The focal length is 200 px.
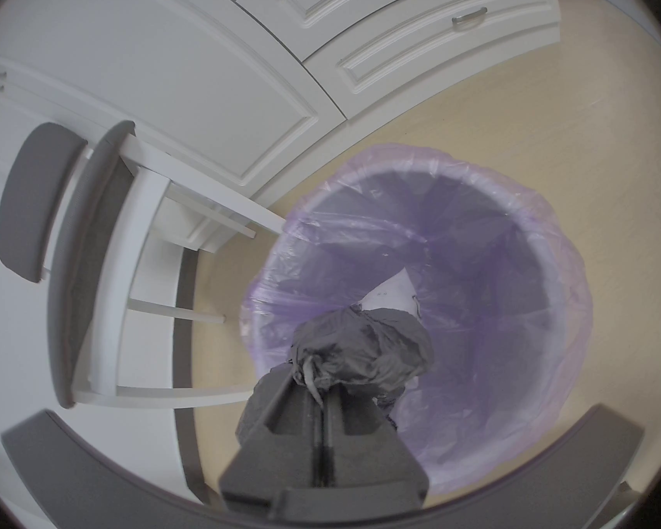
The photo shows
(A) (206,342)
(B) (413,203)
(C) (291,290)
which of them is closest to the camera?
(B) (413,203)

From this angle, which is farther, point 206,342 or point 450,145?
point 206,342

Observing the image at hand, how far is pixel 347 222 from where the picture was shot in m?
0.203

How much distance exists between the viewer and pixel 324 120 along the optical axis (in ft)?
1.394

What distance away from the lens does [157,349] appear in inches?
25.61

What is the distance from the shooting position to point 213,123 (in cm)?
35.7

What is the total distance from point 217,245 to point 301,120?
0.650m

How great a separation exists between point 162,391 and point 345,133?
0.684 m

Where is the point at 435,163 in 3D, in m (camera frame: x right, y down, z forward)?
(0.074, -0.068, 0.121)

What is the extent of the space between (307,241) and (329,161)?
0.451 m

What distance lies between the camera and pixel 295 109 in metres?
0.385

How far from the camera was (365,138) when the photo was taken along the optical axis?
1.634 feet

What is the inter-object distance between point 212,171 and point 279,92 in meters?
0.288

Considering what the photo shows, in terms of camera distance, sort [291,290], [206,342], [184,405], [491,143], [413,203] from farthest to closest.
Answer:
[206,342] → [491,143] → [184,405] → [291,290] → [413,203]

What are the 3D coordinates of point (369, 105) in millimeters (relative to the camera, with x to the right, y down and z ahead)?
(101, -384, 404)

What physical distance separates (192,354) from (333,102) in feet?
3.590

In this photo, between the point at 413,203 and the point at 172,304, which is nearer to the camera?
the point at 413,203

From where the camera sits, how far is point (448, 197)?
0.135m

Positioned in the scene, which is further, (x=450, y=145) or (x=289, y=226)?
(x=450, y=145)

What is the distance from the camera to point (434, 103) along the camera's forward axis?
391 mm

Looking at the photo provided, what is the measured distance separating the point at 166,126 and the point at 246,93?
210mm

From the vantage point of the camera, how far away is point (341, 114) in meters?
0.418

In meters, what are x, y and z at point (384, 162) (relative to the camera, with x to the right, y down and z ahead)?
(0.044, -0.080, 0.146)
